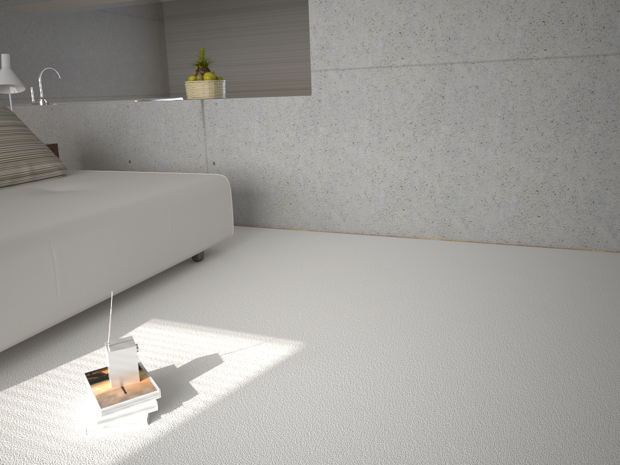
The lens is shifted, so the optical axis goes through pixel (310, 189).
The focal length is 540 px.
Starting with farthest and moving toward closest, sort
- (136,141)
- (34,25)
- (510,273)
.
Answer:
(34,25) → (136,141) → (510,273)

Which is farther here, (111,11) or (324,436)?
(111,11)

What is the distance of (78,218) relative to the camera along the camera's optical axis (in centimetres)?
243

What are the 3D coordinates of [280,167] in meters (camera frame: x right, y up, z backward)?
(-0.22, 0.17, -4.08)

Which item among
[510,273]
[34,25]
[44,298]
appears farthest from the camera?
[34,25]

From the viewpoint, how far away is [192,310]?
2.64m

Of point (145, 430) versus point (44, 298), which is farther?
point (44, 298)

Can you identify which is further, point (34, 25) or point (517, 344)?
point (34, 25)

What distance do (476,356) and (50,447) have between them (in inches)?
59.5

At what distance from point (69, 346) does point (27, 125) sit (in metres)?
3.43

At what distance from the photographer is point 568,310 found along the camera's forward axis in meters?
2.46

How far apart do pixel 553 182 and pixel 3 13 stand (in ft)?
20.6

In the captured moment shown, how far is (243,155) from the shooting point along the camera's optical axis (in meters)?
4.19

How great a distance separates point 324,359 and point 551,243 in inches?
79.6

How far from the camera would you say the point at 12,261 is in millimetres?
2076

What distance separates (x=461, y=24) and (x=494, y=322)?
1.94 meters

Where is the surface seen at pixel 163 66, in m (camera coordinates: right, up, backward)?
(-2.47, 2.09, -9.06)

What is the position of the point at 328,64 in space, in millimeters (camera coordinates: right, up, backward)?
(131, 887, -3791)

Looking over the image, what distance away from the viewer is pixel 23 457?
1587mm

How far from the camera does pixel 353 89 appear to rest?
3.75 metres

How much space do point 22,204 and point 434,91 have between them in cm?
254

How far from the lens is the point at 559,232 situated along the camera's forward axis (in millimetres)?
3402

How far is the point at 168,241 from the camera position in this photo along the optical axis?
2.96 m
